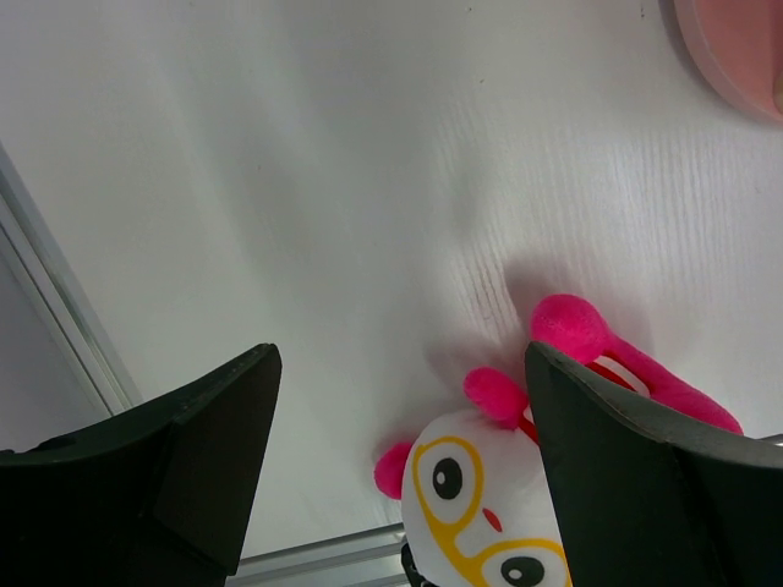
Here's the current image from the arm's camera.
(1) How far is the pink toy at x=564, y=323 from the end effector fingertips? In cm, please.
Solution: about 11.9 centimeters
